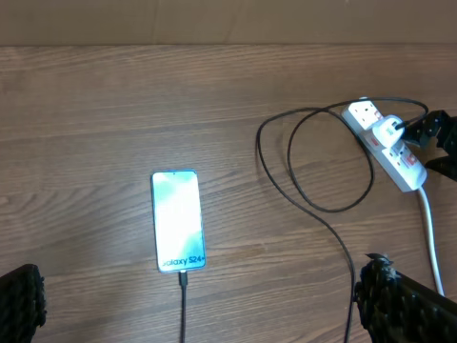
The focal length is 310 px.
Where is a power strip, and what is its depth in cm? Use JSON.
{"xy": [372, 127], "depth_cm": 57.8}
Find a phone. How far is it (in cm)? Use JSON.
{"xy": [175, 189], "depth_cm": 50.7}
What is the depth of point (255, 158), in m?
0.56
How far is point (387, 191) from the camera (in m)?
0.61
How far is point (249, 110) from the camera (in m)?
0.58
